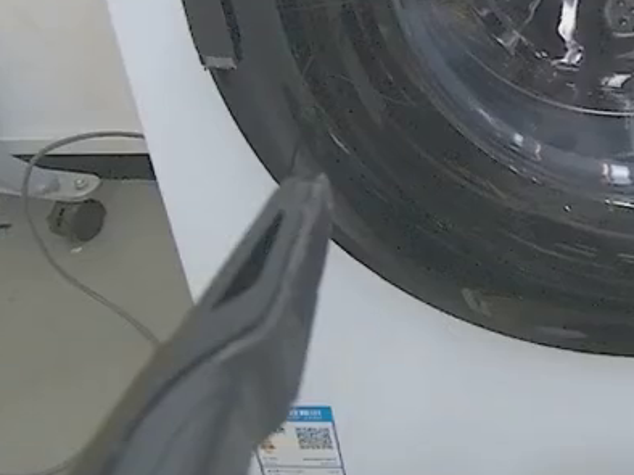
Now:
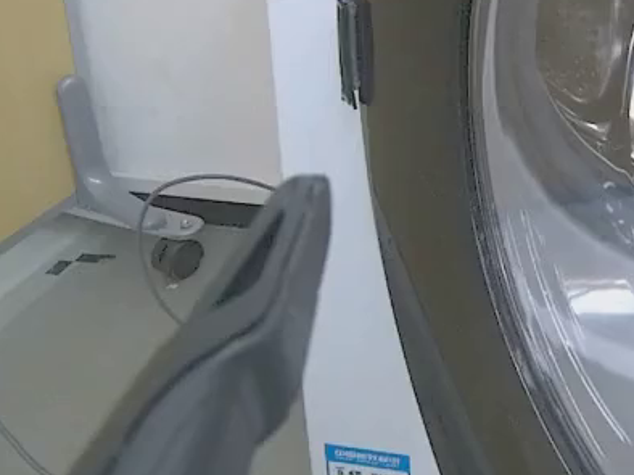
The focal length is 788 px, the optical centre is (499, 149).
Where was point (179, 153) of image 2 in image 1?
[63, 109]
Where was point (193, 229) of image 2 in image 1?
[90, 188]
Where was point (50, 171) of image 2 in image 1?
out of view
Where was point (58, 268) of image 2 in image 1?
out of view
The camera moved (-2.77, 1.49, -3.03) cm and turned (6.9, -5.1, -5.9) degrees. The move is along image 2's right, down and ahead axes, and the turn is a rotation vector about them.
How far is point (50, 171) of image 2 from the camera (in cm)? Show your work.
In image 1: out of view, so can't triangulate
Estimated depth: about 105.8 cm
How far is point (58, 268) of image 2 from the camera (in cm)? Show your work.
In image 1: out of view, so can't triangulate
Estimated depth: about 109.4 cm
